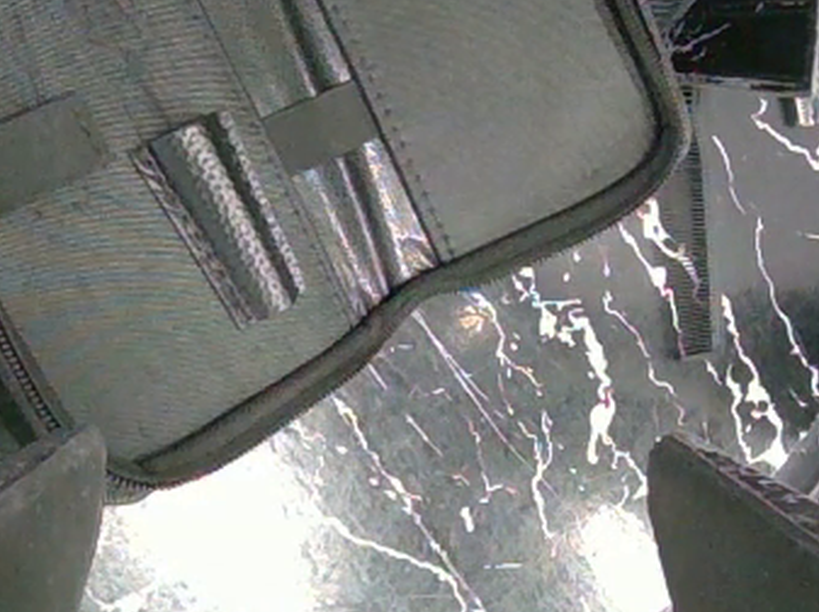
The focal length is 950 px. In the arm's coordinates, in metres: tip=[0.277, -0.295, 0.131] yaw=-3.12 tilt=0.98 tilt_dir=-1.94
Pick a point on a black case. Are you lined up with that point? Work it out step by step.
Black case: pixel (222, 52)
Spot straight below the gripper: (171, 412)
Error right in the image ≈ 0.013 m
Error up in the image ≈ 0.095 m
Image right, in the arm's axes = (cos(yaw), sin(yaw)) = (cos(-3.12), sin(-3.12)) = (-1.000, -0.022)
Image up, in the arm's axes = (-sin(yaw), cos(yaw)) = (0.022, -1.000)
Move = error right × image right + error up × image up = 0.013 × (-1.000, -0.022) + 0.095 × (0.022, -1.000) = (-0.011, -0.095) m
Target = tip + move = (0.277, -0.295) + (-0.011, -0.095) = (0.266, -0.390) m
Distance to move = √((-0.011)² + (-0.095)²) = 0.096 m
Lined up (within 0.02 m)? 0.096 ≥ 0.02, so no
